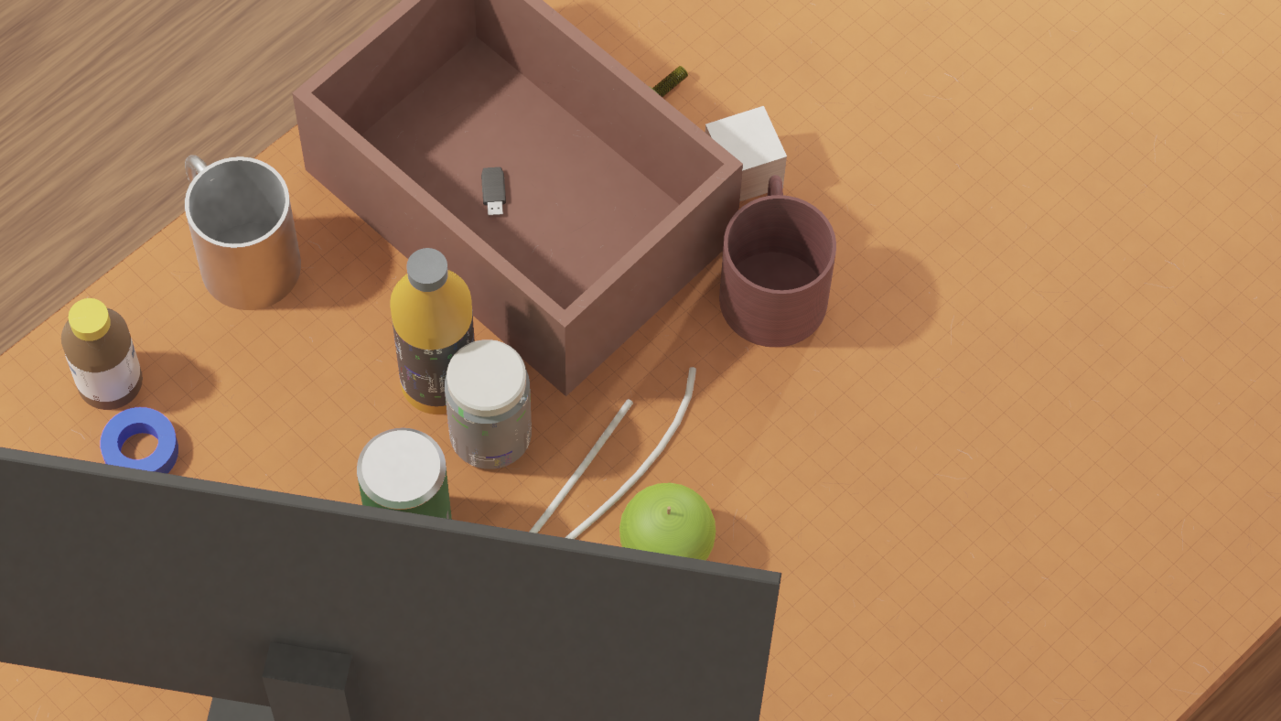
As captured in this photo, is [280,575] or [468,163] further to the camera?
[468,163]

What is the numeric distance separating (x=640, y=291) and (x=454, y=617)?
52.0 centimetres

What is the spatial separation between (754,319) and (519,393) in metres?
0.218

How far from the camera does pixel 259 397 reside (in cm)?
231.1

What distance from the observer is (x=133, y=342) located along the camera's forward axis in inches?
91.77

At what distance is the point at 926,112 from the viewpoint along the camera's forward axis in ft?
8.003

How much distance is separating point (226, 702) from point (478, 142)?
52.5 cm

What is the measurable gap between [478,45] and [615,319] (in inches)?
12.37

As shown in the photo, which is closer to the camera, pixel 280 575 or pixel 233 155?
pixel 280 575

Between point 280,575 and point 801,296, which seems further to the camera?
point 801,296

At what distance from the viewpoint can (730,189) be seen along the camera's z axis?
229.3 cm

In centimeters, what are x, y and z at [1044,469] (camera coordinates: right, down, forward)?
(31.8, 8.6, 229.3)

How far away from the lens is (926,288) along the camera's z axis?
7.756 ft

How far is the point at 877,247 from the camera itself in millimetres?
2380

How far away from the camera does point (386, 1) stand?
135.06 inches

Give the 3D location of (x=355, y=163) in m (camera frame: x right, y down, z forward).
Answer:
(-0.225, -0.156, 2.302)

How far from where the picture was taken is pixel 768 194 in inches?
92.61
